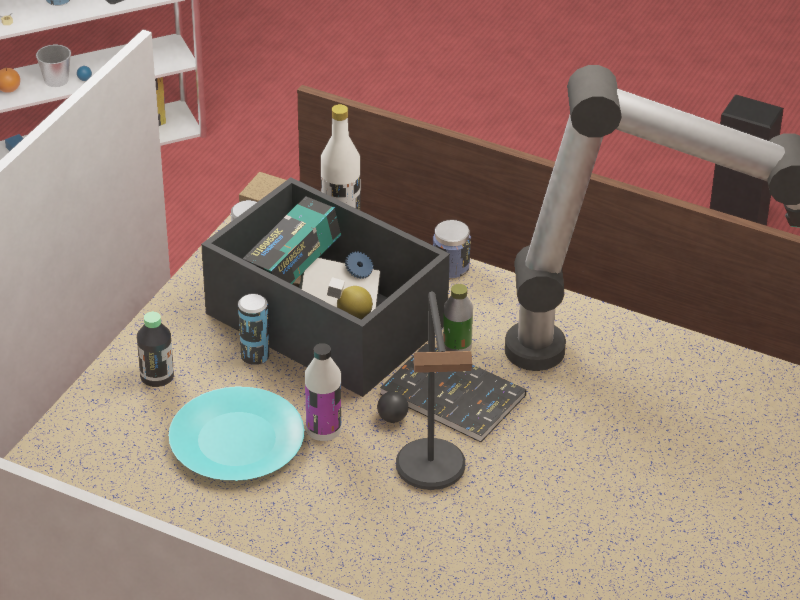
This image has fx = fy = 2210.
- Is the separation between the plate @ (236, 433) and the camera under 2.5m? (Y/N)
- N
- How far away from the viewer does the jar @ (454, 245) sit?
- approx. 4.23m
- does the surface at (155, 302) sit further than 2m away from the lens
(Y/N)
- Y
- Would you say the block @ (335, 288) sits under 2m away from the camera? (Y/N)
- N
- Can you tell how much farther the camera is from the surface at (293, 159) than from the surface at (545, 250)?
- approx. 1.95m
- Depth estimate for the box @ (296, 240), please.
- approx. 4.09m
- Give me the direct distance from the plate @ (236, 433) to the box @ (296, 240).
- approx. 0.39m
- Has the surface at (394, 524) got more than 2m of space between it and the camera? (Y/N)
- Y
